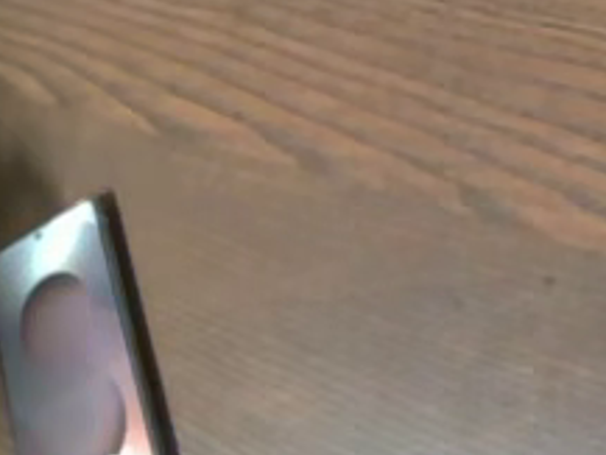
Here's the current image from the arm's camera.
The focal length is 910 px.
direct distance the spot at (344, 224)–the spot at (523, 333) (millimeters):
93
the spot at (409, 450) range from camera (millimeters):
363
viewer distance to the spot at (132, 233) (millimeters):
452
distance from camera to the spot at (344, 224) (millimeters):
401
the spot at (269, 420) camera distance (millimeters):
394
the spot at (409, 450) distance from the spot at (104, 442) (millimeters):
142
